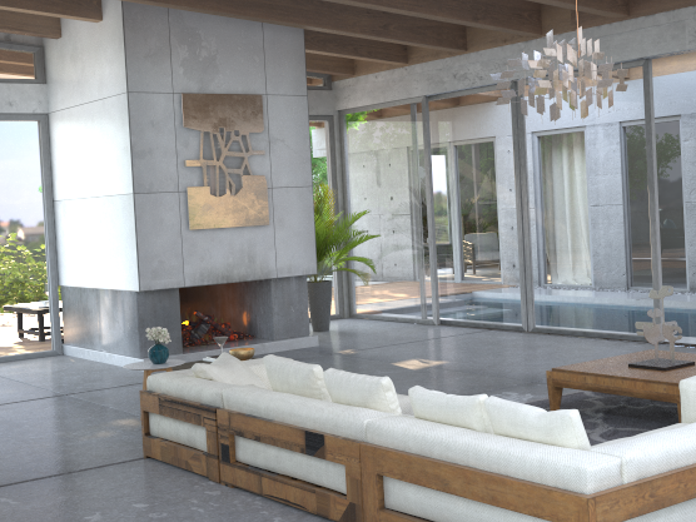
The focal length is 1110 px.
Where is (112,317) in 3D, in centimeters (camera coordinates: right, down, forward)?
(-239, 57, 1142)

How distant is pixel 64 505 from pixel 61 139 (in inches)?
272

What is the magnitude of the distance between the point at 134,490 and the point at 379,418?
1816 millimetres

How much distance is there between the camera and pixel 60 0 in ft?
35.4

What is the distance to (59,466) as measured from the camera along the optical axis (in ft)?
22.6

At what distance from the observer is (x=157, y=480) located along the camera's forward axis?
636 centimetres

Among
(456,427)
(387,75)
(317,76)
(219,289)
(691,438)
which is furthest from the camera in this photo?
(317,76)

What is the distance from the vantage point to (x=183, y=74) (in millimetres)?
11003

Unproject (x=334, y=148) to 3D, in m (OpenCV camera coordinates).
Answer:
(-0.17, -1.48, 14.59)

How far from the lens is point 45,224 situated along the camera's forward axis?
12444mm

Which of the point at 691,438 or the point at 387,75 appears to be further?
the point at 387,75

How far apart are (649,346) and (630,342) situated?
423 mm

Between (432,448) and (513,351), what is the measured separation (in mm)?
6150

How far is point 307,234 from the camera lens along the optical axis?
1186cm

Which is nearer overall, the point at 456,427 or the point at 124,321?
the point at 456,427

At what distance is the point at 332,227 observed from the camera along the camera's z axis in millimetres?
13009

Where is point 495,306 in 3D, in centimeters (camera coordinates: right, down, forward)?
(166, 51, 1250)

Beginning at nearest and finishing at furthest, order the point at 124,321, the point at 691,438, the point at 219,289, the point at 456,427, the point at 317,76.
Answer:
the point at 691,438
the point at 456,427
the point at 124,321
the point at 219,289
the point at 317,76

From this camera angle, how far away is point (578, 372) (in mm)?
7066

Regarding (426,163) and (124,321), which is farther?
(426,163)

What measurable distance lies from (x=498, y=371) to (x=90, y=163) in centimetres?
484

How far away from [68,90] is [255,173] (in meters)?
2.25

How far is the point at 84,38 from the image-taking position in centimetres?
1143
